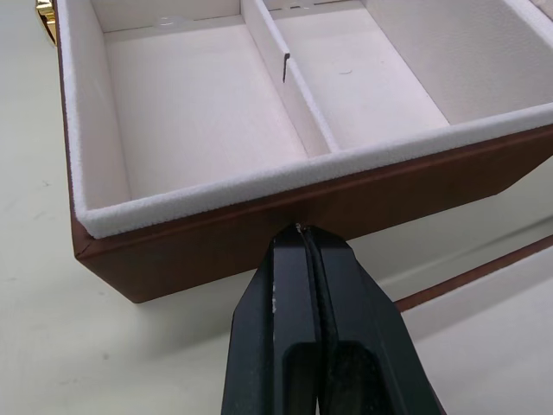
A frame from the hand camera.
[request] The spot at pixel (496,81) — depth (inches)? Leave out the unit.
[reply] 5.7
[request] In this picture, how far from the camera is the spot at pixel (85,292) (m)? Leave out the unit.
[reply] 0.118
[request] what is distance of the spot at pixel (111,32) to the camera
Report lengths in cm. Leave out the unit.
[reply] 17.4
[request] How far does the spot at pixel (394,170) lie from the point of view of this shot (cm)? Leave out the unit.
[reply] 9.4
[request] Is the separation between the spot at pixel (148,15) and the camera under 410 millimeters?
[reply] Yes.
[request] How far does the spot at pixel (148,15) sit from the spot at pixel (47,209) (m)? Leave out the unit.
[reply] 0.110
